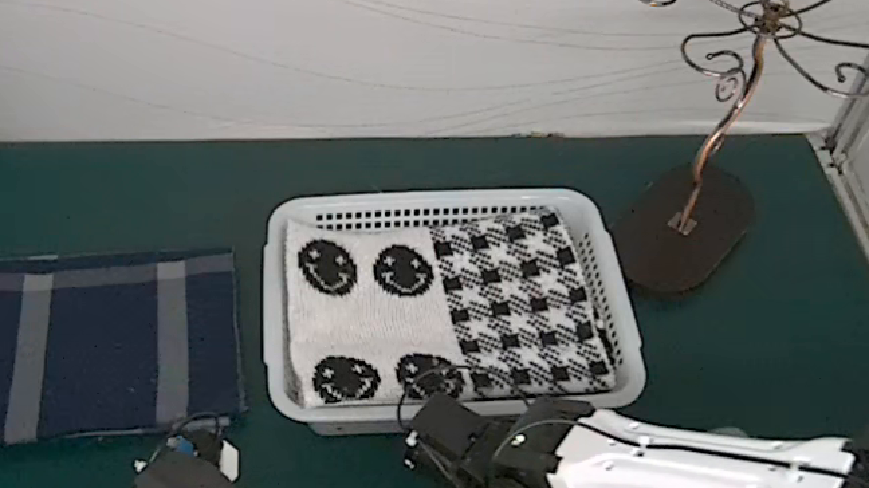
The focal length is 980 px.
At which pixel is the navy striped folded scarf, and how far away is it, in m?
(44, 346), 1.013 m
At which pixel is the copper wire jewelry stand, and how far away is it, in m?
(683, 229), 1.124 m
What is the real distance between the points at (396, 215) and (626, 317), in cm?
25.9
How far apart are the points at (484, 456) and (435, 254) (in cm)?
33.4
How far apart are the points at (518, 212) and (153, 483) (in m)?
0.538
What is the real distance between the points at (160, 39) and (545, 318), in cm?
54.7
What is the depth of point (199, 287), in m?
1.062
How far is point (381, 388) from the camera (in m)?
0.881
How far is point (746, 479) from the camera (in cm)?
52.9
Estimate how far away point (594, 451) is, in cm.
60.5
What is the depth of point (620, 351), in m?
0.931
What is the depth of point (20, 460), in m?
0.953
